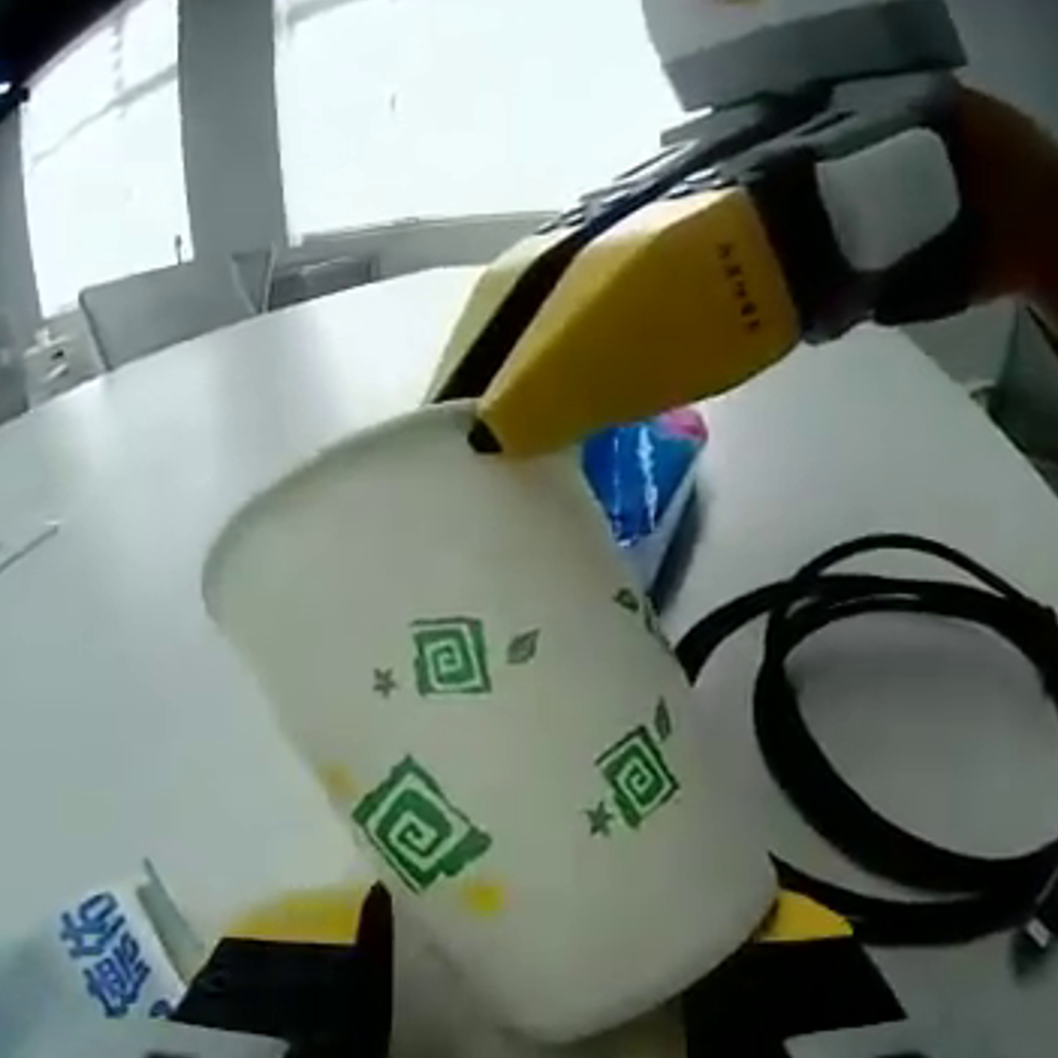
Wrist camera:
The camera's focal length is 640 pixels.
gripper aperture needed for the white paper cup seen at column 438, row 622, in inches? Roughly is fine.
2 inches
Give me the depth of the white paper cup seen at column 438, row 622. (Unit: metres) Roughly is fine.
0.08 metres
